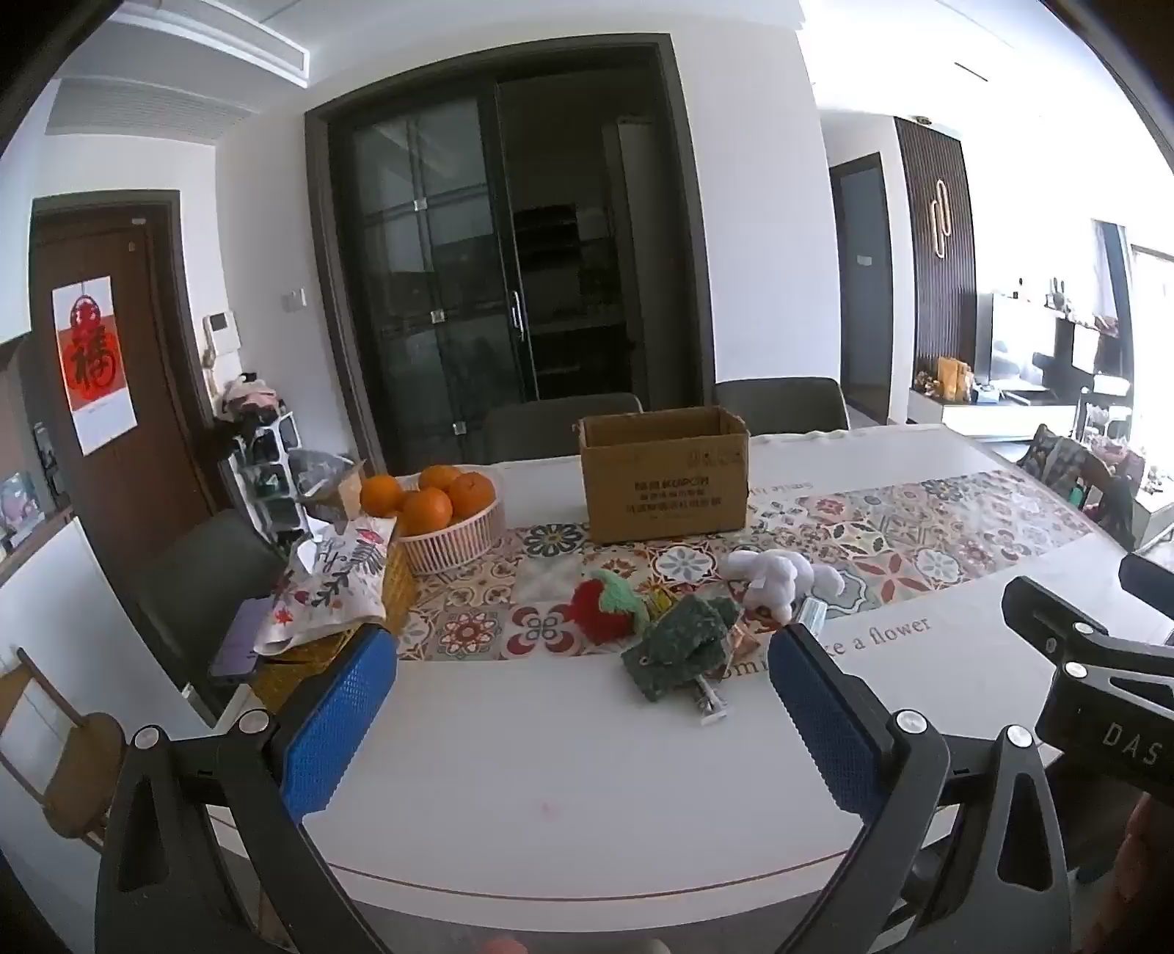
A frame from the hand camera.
Wider than 10 cm? I mean the cardboard box located at 662,475. Reply YES or NO.
YES

Which of these two is further from the camera: the white plush animal located at 784,577, the cardboard box located at 662,475?
The cardboard box

